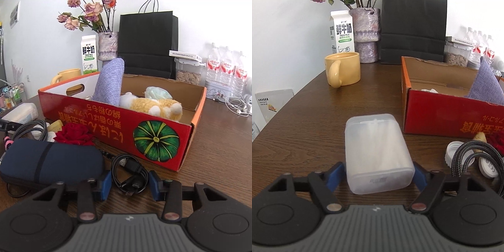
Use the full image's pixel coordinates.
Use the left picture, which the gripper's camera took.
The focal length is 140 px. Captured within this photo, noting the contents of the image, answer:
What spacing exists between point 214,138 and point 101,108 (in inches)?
8.39

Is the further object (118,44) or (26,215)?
(118,44)

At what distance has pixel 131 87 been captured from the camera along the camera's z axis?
0.411 m

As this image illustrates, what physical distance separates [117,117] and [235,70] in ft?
1.818

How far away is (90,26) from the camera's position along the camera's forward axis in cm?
58.4

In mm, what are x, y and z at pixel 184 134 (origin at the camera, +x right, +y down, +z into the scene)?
(60, 8, 142)

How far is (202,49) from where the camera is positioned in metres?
0.500

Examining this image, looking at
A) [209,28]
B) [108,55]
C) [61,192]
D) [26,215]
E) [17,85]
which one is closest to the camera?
[26,215]

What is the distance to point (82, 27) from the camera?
56.3 centimetres

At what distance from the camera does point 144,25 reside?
0.491 meters

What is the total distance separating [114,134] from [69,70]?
0.483 meters

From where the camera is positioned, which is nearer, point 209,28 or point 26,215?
point 26,215

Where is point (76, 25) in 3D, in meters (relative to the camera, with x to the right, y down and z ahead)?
(-0.235, -0.488, 0.536)

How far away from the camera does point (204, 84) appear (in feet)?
1.647

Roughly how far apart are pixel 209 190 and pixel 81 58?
999 millimetres

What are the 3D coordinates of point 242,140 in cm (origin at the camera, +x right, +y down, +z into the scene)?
(24.8, 2.4, 23.3)

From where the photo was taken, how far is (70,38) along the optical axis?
0.826 metres

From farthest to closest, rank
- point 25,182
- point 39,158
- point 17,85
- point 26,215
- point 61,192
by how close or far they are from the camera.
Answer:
point 17,85 > point 39,158 > point 25,182 > point 61,192 > point 26,215

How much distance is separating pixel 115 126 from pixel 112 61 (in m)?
0.142

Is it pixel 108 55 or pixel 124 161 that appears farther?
pixel 108 55

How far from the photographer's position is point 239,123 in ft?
0.987

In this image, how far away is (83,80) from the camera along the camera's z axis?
396 mm

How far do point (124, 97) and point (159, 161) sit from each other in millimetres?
135
